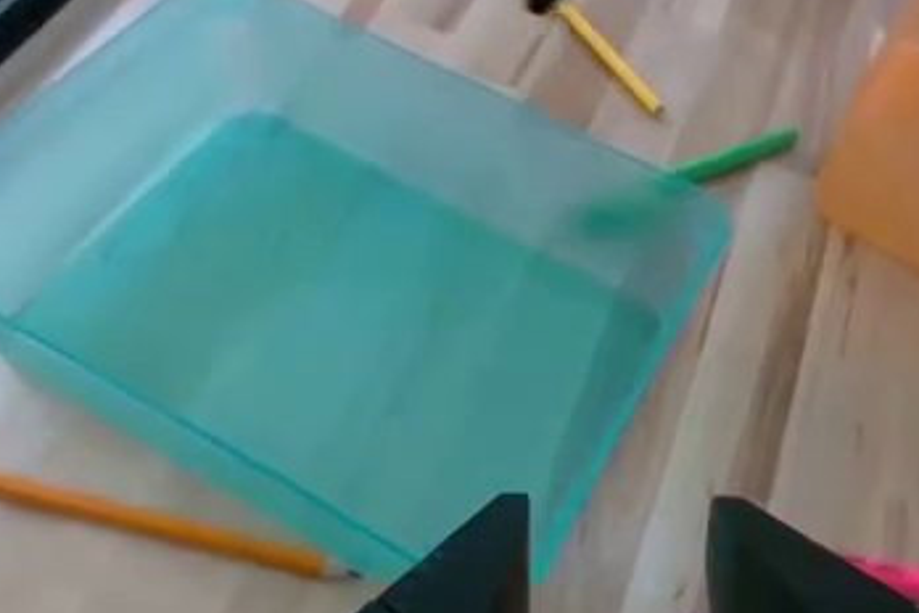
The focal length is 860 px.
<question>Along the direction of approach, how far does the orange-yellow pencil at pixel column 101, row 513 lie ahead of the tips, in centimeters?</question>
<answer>I'd say 18 cm.</answer>
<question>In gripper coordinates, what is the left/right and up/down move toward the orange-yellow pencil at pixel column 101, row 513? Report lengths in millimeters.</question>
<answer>It's 175 mm left and 92 mm down.</answer>
